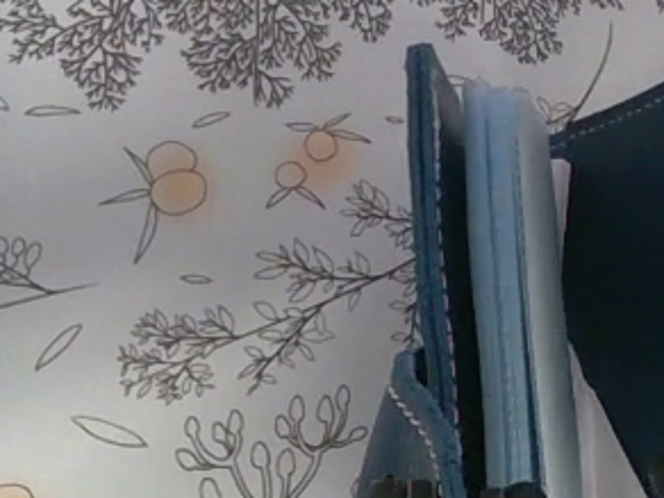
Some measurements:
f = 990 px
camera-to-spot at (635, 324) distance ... 14 cm
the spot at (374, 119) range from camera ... 21 cm
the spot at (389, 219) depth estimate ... 21 cm
